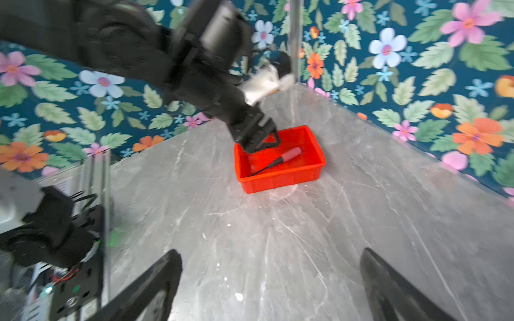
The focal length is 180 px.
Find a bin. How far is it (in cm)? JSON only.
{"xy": [280, 178], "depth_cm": 40.9}
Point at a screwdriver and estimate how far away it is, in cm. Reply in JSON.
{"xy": [280, 159], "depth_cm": 47.2}
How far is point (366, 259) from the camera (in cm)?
8.4
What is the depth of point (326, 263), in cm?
32.3
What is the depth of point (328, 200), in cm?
40.5
